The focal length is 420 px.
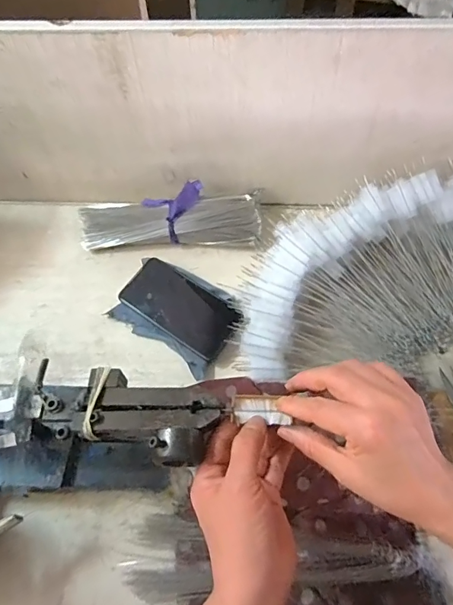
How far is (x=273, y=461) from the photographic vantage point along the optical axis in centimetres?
36.3

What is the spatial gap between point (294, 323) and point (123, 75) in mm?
365

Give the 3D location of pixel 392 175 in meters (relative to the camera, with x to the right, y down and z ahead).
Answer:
(0.234, -0.179, 0.574)

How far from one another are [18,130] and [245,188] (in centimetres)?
32.2

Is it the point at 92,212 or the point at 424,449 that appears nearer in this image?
the point at 424,449

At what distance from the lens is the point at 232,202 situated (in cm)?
59.1

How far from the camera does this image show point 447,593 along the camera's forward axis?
0.410m

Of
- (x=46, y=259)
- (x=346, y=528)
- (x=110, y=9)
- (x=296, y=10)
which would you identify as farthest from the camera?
(x=296, y=10)

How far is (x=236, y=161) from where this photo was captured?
598 mm

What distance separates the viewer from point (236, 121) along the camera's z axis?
1.785ft

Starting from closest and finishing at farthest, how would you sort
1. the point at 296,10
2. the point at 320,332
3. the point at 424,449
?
the point at 424,449 < the point at 320,332 < the point at 296,10

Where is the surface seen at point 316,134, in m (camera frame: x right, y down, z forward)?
(0.120, -0.224, 0.545)

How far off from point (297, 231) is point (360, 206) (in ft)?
0.338

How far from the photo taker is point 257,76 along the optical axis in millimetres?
489

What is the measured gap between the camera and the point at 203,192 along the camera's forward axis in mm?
630

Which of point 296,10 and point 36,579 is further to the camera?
point 296,10

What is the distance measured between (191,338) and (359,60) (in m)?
0.393

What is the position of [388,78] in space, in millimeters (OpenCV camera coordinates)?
(196, -271, 486)

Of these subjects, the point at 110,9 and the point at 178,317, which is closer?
the point at 178,317

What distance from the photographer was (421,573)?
0.406 m

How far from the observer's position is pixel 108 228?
0.617m

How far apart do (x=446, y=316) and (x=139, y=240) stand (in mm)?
440

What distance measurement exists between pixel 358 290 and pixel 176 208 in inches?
10.76
